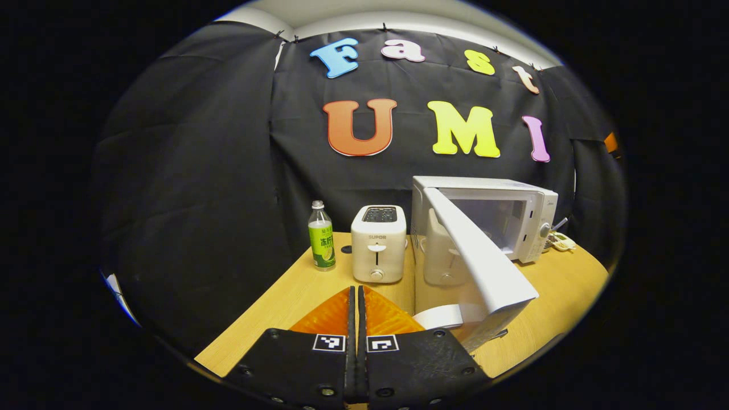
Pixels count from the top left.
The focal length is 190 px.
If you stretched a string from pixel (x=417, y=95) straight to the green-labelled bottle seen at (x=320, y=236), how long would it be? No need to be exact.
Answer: Best guess: 28 in.
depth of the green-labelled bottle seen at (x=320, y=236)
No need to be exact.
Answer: Estimated at 16 in.
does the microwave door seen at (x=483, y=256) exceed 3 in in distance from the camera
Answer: Yes
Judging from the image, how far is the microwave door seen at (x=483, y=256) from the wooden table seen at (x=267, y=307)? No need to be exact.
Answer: 14 in
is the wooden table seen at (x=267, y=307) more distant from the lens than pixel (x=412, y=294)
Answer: No
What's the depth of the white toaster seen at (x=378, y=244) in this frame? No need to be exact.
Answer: 13 in, roughly.
